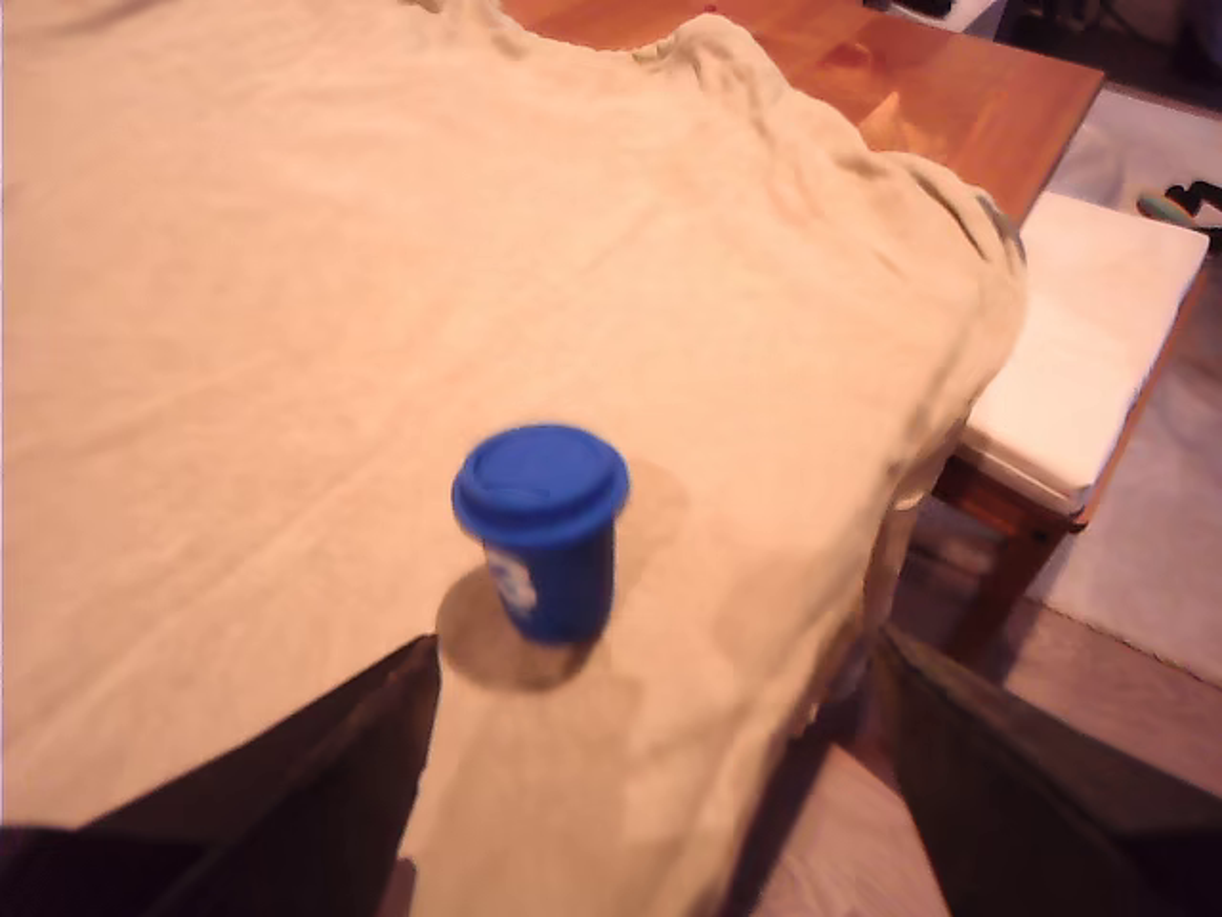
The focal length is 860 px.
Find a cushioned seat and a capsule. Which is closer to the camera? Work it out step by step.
Cushioned seat: at (1079, 344), depth ≈ 71.7 cm
Capsule: at (541, 528), depth ≈ 16.1 cm
Compare the depths: 16.1 < 71.7
Answer: capsule
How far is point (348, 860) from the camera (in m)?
0.10
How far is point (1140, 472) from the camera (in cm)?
134.7
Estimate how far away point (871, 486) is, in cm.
23.5
